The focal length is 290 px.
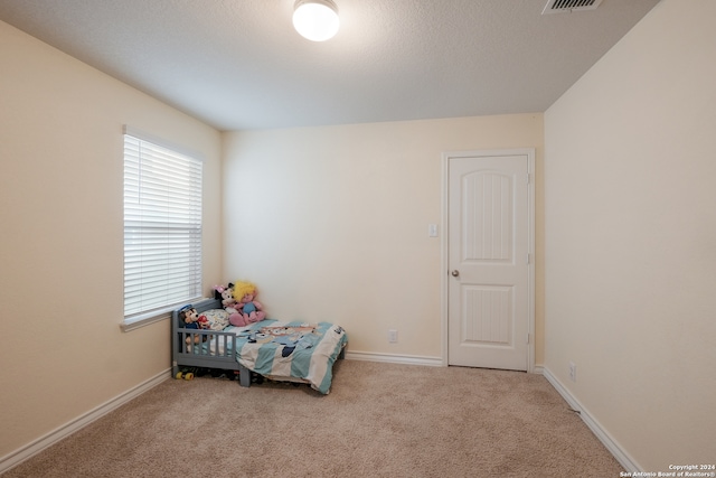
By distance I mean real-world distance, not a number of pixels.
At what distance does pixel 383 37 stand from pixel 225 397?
2.76 meters

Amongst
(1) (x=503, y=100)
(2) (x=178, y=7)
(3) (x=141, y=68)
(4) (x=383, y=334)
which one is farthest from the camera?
(4) (x=383, y=334)

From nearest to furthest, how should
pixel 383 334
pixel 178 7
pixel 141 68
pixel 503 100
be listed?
pixel 178 7 < pixel 141 68 < pixel 503 100 < pixel 383 334

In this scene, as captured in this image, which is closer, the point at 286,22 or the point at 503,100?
the point at 286,22

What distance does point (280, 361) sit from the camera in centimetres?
237

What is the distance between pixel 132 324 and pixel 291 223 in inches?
63.2

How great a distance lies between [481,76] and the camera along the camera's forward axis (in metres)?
2.10

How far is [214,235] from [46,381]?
174 cm

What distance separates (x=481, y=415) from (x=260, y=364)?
5.72 ft

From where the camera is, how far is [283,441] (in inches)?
70.7

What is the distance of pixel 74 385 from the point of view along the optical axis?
1.88 m

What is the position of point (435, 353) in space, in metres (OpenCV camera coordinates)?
(0.78, 1.14, 2.90)

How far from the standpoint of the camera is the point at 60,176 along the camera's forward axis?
1.82 metres

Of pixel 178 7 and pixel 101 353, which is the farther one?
pixel 101 353

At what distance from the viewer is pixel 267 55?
1838mm

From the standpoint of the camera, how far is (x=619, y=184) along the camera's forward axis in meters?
1.69

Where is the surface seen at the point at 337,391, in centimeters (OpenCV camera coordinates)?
(-17, 126, 240)

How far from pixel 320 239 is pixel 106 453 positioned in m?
2.17

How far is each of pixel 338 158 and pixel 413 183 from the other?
2.73 feet

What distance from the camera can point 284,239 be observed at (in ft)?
10.4

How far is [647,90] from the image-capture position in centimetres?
149

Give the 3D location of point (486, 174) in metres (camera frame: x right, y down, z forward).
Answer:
(1.24, -0.63, 2.80)

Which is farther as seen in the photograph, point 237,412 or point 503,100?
point 503,100
